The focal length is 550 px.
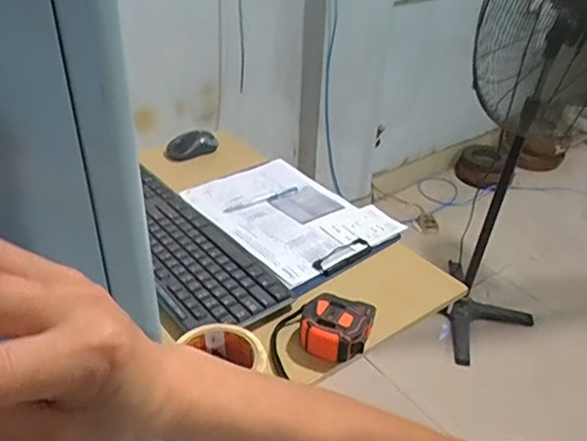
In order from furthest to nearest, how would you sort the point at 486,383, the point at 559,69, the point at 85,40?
the point at 486,383 → the point at 559,69 → the point at 85,40

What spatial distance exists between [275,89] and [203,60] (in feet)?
1.012

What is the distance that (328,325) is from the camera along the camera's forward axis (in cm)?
60.4

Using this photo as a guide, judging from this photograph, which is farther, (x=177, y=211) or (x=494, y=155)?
(x=494, y=155)

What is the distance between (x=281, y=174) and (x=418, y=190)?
2.049 metres

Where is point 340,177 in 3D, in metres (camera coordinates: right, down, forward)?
(0.202, -0.185, 2.365)

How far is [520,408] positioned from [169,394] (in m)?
1.996

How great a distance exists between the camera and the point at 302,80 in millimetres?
2100

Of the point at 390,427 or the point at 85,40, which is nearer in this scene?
the point at 85,40

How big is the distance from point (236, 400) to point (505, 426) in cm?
189.8

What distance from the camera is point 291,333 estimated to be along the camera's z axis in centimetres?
64.3

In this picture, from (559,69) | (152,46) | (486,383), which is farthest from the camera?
(486,383)

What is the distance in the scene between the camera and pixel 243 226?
808 millimetres

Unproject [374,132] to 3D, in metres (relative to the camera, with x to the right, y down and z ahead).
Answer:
(0.338, -0.368, 2.322)

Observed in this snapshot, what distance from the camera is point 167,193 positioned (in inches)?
33.76

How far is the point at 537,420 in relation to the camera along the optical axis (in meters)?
1.957

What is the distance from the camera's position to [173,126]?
1.882 meters

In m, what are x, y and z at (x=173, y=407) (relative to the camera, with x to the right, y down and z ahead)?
(-0.062, 0.096, 0.286)

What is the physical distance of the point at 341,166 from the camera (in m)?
2.326

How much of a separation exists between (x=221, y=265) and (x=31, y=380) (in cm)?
50.5

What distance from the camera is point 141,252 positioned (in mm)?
454

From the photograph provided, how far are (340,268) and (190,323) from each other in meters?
0.224

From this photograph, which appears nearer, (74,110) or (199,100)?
(74,110)
